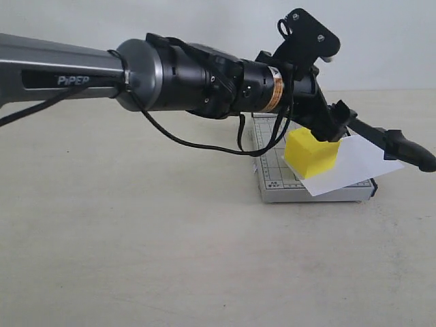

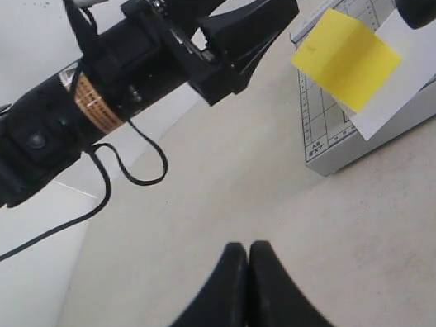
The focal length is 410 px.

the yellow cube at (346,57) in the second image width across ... 8 centimetres
